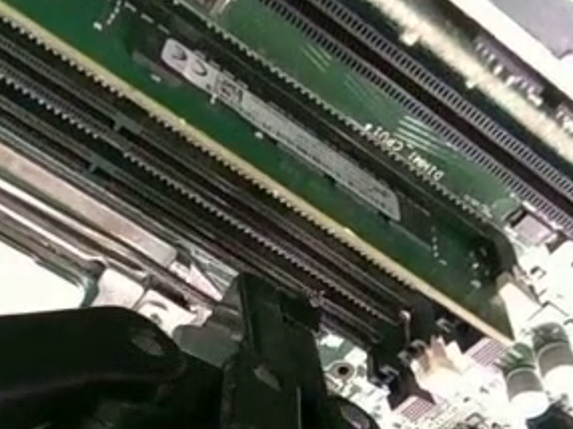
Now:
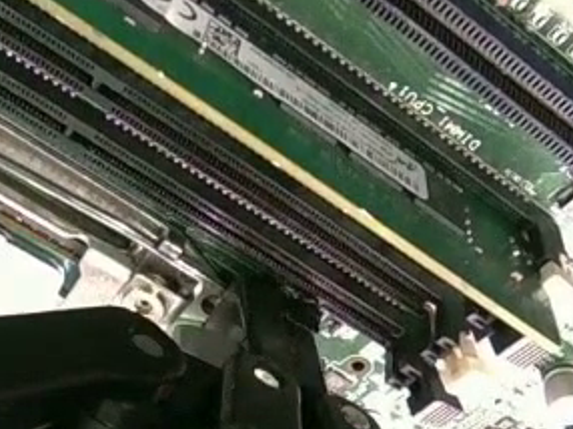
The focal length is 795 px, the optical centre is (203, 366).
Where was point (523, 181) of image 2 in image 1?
[481, 205]
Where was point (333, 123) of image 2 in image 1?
[320, 158]
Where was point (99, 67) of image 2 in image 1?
[120, 112]
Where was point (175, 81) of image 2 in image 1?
[190, 124]
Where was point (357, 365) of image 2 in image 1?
[342, 370]
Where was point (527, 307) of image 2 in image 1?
[487, 311]
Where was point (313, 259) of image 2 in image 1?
[303, 275]
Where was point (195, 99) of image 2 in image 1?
[210, 140]
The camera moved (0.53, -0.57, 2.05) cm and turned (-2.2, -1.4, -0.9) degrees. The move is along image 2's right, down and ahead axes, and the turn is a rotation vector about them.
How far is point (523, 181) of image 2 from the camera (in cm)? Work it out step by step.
In image 1: (481, 205)
Lens distortion: small
Corrected for the turn = (481, 205) rotated by (2.2, 1.4, 0.9) degrees = (508, 176)
Parallax in x = 508 - 523 = -15 px
Pixels from centre = 508 - 203 = 305 px
Depth = (focal length × move right - pixels from centre × move ahead) / parallax = (795 × 0.53 - 305 × 2.05) / (-15) = (421.35 - 625.25) / (-15) = -203.9 / (-15) = 13.6 cm
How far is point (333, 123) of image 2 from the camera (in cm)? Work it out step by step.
In image 1: (320, 158)
Lens distortion: small
Corrected for the turn = (320, 158) rotated by (2.2, 1.4, 0.9) degrees = (345, 126)
Parallax in x = 345 - 333 = 12 px
Pixels from centre = 345 - 203 = 142 px
Depth = (focal length × move right - pixels from centre × move ahead) / parallax = (795 × 0.53 - 142 × 2.05) / 12 = (421.35 - 291.1) / 12 = 130.25 / 12 = 10.9 cm
